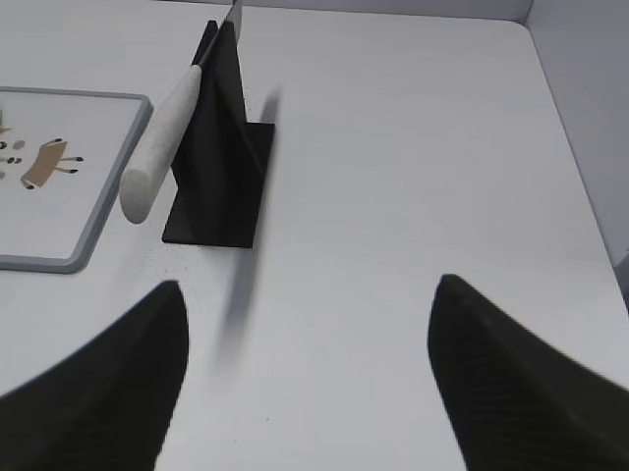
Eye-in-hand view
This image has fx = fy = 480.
The spot at pixel 543,263 lies at roughly 407 millimetres from the camera.
From where the picture was taken, the knife located at 162,145 is about 282 millimetres away.
Between the spot at pixel 488,290 and the spot at pixel 85,404, the object deeper in the scene is the spot at pixel 488,290.
Checking the spot at pixel 517,222 against the spot at pixel 193,383, the one with less depth is the spot at pixel 193,383.
Along the camera's viewing axis, the spot at pixel 265,130 is 497 millimetres out.
